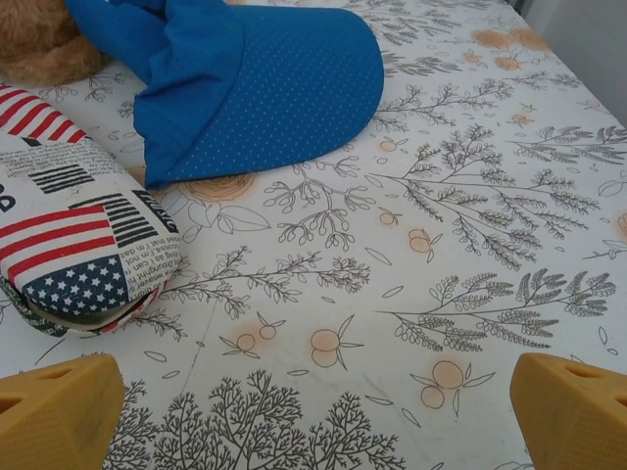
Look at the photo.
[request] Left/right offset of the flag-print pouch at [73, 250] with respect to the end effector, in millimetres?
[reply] left by 84 millimetres
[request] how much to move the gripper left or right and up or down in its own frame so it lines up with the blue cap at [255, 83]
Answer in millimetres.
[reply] left by 31 millimetres / up by 54 millimetres
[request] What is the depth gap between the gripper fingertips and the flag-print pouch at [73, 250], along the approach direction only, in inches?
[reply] 1.9 inches
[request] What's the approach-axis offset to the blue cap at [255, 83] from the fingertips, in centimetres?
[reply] 14.3 centimetres
